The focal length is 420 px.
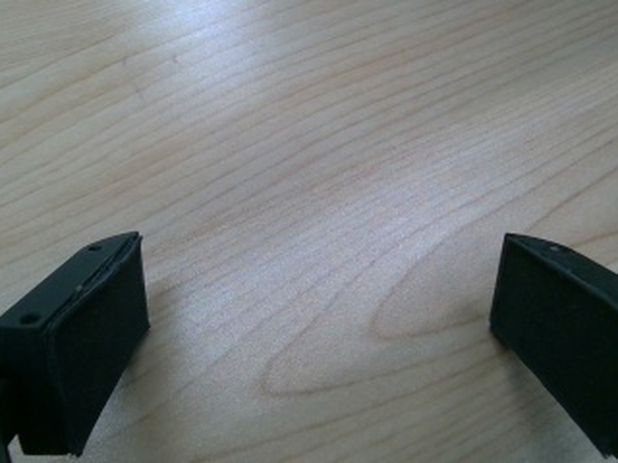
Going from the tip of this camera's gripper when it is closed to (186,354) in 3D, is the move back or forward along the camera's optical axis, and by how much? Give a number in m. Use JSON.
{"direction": "back", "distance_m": 0.019}

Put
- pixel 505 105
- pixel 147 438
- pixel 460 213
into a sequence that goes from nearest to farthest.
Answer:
pixel 147 438, pixel 460 213, pixel 505 105

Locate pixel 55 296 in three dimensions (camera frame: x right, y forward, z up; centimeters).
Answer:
(-3.8, 6.1, -1.0)

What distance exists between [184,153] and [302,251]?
0.047 m

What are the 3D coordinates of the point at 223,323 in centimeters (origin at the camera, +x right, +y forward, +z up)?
(-2.1, 9.9, -2.2)

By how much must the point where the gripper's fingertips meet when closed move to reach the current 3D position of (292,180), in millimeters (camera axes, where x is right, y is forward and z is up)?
(-7, 6, 22)

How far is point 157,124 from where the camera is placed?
0.415 feet

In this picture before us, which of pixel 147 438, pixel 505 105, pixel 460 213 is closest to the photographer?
pixel 147 438

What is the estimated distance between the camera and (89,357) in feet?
0.208

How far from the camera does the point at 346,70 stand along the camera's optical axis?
142 millimetres

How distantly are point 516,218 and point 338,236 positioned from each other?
0.161 feet

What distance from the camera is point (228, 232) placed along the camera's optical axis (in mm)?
111

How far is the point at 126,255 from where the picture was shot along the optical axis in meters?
0.077

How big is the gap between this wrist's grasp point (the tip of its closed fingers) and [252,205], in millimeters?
23

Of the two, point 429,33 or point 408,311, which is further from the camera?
point 429,33

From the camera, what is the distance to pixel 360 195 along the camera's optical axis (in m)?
0.118

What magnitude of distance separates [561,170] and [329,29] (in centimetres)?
8.9

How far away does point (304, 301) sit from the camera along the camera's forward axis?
4.05 inches

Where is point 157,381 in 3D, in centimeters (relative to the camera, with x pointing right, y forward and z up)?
(-3.4, 9.2, -3.4)

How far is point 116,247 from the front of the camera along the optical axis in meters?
0.077

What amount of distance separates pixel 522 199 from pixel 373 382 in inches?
2.65

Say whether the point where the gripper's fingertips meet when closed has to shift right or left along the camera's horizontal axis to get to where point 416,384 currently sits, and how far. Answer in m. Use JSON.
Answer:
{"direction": "right", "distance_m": 0.022}

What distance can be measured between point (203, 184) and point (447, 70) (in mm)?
91

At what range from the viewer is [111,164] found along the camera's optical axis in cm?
11.8

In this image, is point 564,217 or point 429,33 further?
point 429,33

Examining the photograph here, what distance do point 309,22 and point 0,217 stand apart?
12.0cm

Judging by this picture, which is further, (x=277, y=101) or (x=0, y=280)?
(x=277, y=101)
